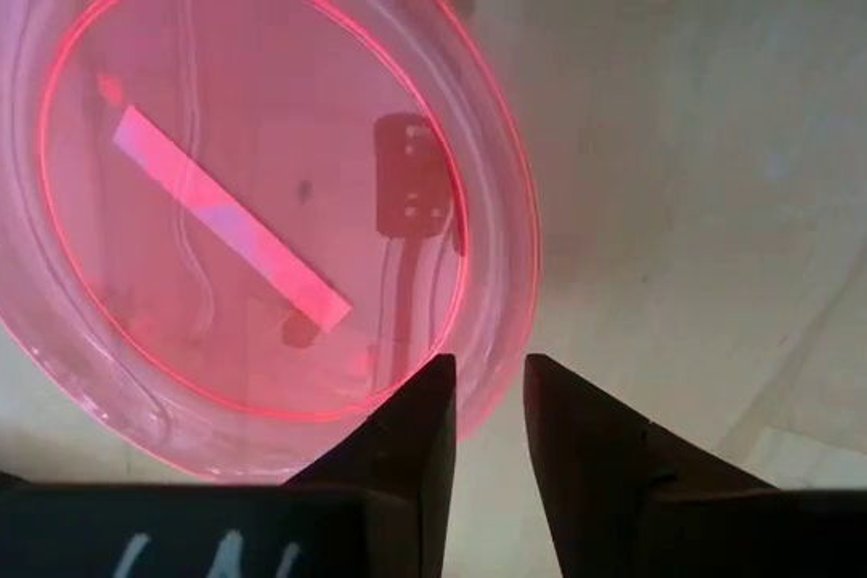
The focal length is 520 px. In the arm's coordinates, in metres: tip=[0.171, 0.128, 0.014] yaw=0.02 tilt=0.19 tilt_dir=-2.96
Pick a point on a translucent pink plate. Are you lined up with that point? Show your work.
Translucent pink plate: at (291, 137)
Spot straight below the gripper: (507, 329)
Offset right in the image ≈ -0.053 m
Offset up in the image ≈ 0.047 m
Image right, in the arm's axes = (cos(yaw), sin(yaw)) = (cos(0.02), sin(0.02)) = (1.000, 0.020)
Image up, in the arm's axes = (-sin(yaw), cos(yaw)) = (-0.020, 1.000)
Move = offset right * image right + offset up * image up = -0.053 * (1.000, 0.020) + 0.047 * (-0.020, 1.000) = (-0.054, 0.046) m
Target = tip + move = (0.171, 0.128) + (-0.054, 0.046) = (0.117, 0.174) m
Length of the move = sqrt((-0.054)^2 + 0.046^2) = 0.071 m
Lined up (within 0.02 m)? 0.071 >= 0.02, so no
